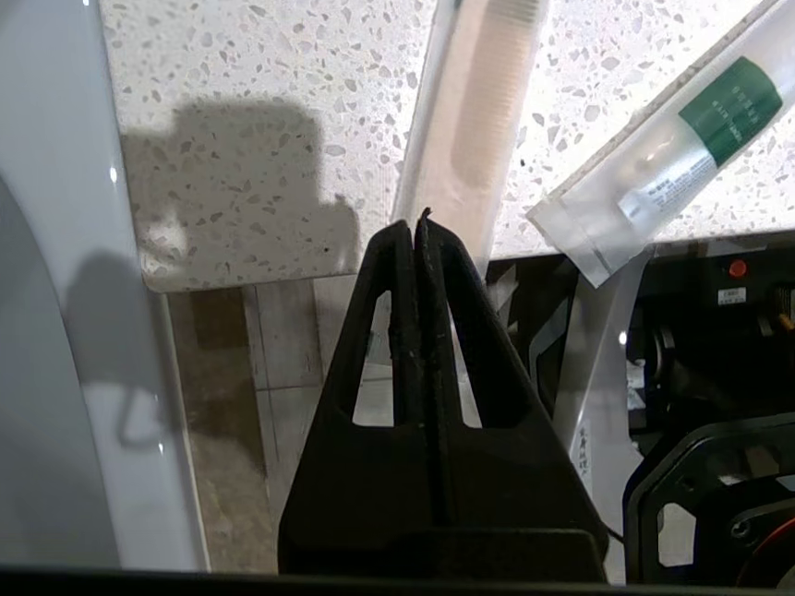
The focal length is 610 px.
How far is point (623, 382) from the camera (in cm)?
83.7
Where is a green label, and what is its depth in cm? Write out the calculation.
Location: (734, 108)
Edge pixels: (700, 138), (768, 78)
Span in the image = √((768 - 700)² + (138 - 78)²) = 91 px
True span ≈ 2.8 cm
Depth = focal length × true span / span in the image = 610 × 2.8 / 91 = 18.8 cm
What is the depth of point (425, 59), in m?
0.206
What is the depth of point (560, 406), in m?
0.836
